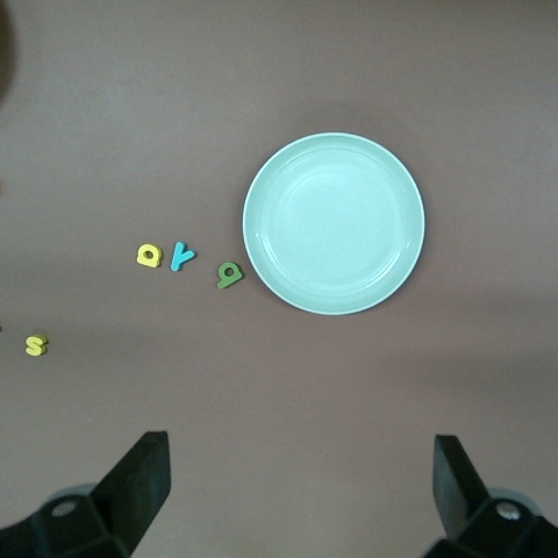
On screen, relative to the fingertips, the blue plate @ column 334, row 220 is higher.
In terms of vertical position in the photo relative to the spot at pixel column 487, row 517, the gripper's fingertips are further up.
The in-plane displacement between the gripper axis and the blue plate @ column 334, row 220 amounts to 0.01 m to the right and 0.09 m up.
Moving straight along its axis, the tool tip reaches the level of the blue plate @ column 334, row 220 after 0.36 m.
